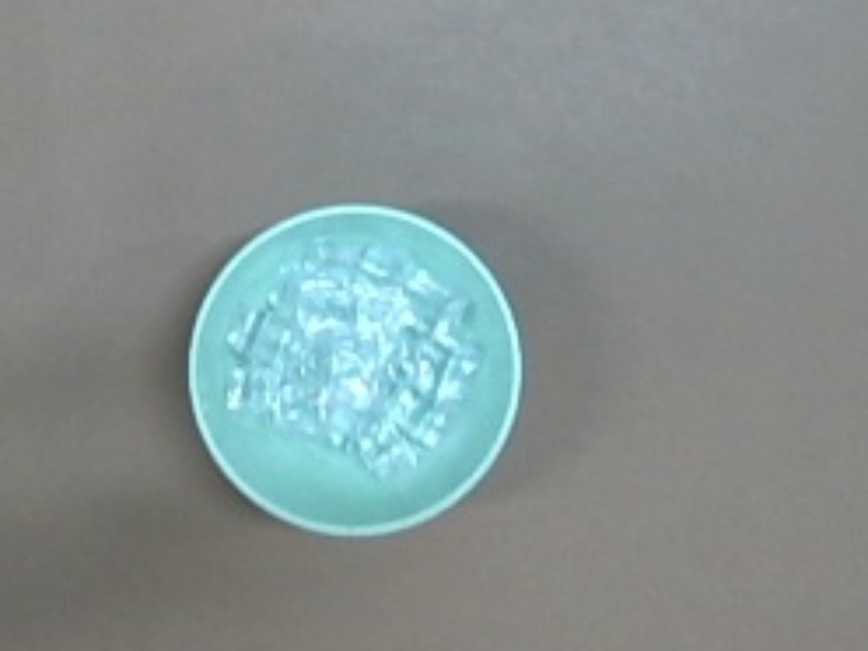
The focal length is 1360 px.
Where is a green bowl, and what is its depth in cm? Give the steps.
Pixel: (288, 477)
Edge pixels: (190, 371), (519, 371)
Size in the image = 519 - 190 = 329 px
Real size: about 13.5 cm
Depth = focal length * real size / size in the image = 1360 * 13.5 / 329 = 55.8 cm
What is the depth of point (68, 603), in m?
0.606
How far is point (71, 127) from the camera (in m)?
0.593
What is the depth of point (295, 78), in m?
0.593
